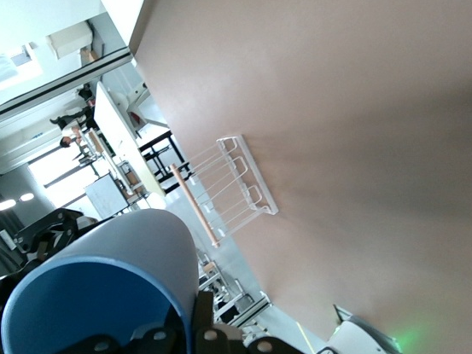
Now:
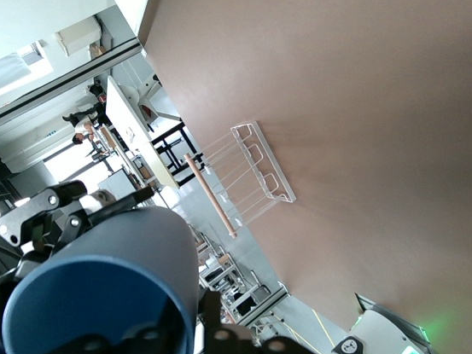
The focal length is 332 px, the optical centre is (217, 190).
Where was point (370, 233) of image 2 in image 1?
[347, 246]
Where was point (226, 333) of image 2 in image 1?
on the gripper
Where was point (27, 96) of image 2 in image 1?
[16, 100]
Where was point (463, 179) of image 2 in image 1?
[430, 199]
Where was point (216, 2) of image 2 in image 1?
[205, 20]
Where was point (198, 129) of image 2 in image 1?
[185, 139]
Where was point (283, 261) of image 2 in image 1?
[266, 271]
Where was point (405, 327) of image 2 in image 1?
[380, 339]
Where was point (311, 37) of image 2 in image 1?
[294, 59]
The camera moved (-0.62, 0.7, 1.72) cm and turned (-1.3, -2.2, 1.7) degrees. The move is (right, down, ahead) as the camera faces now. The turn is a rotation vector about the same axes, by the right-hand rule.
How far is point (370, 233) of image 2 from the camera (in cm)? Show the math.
Same point in image 1: (347, 246)
Lens distortion: small
Corrected for the turn = (347, 246) rotated by (1.3, 2.2, -1.7) degrees = (363, 235)
Shift in x = 363 - 370 = -7 px, too small to triangulate
Depth by eye ≈ 65.2 cm
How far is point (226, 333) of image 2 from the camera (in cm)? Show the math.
Same point in image 1: it moves with the camera, so can't triangulate
Depth by eye ≈ 11.9 cm
